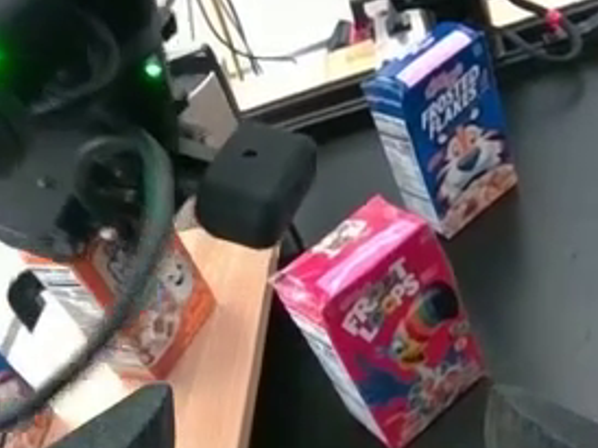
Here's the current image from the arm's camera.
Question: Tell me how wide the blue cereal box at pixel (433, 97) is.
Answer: 3.3 inches.

